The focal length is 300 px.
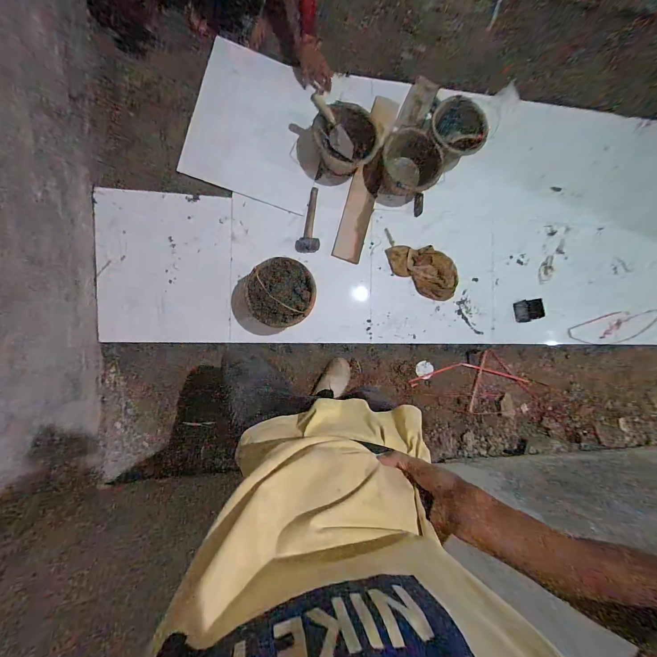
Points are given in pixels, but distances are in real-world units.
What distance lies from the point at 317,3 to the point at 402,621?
1787 mm

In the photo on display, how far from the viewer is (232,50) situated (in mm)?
1184

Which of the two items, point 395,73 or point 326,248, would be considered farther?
point 395,73

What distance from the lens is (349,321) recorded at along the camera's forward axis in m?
1.319

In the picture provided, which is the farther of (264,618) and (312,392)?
(312,392)

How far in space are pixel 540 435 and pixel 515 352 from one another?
0.416 m

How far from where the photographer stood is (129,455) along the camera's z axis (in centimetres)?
114.1

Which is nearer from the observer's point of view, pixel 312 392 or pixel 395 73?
pixel 312 392

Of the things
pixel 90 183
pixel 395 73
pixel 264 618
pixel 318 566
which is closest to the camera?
pixel 264 618

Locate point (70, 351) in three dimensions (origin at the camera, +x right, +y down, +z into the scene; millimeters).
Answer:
(-863, 77, 1017)

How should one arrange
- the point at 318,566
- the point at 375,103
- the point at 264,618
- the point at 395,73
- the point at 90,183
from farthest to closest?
the point at 395,73
the point at 375,103
the point at 90,183
the point at 318,566
the point at 264,618

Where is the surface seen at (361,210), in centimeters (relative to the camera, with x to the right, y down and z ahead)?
(14.3, -50.7, 130.7)

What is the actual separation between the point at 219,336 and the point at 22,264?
603mm

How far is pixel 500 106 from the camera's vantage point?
1.448m

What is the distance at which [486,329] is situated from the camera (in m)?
1.361

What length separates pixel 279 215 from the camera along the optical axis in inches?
49.50

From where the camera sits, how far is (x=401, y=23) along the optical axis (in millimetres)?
1318

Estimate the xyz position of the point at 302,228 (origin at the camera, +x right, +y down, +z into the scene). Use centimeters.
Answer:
(-10.7, -41.9, 127.3)

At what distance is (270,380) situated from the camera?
1.296 m

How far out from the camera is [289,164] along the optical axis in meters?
1.264

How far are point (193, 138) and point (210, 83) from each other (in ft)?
0.722

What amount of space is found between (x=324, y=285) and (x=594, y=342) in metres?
1.297

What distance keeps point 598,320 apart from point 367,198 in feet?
4.074
